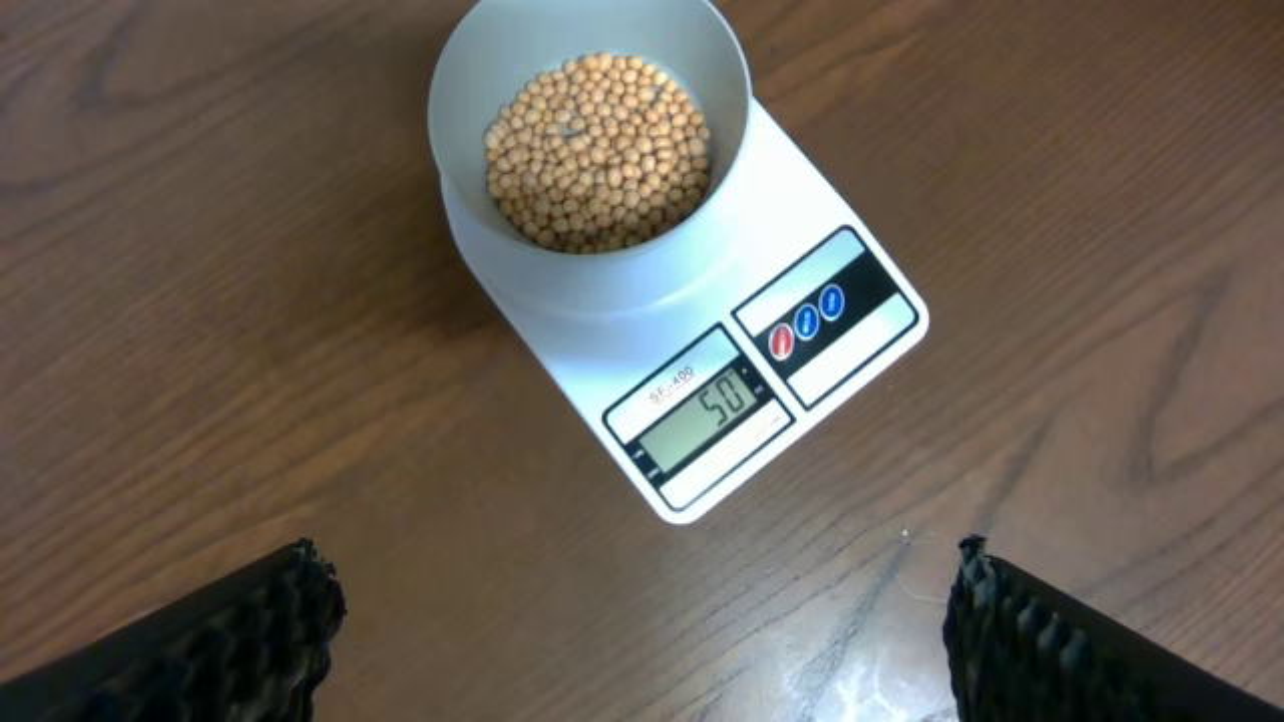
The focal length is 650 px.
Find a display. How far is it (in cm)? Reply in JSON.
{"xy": [725, 400], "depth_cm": 28.6}
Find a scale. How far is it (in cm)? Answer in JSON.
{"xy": [707, 333], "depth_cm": 28.7}
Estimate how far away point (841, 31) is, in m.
0.327
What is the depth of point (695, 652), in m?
0.288
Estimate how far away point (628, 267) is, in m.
0.260
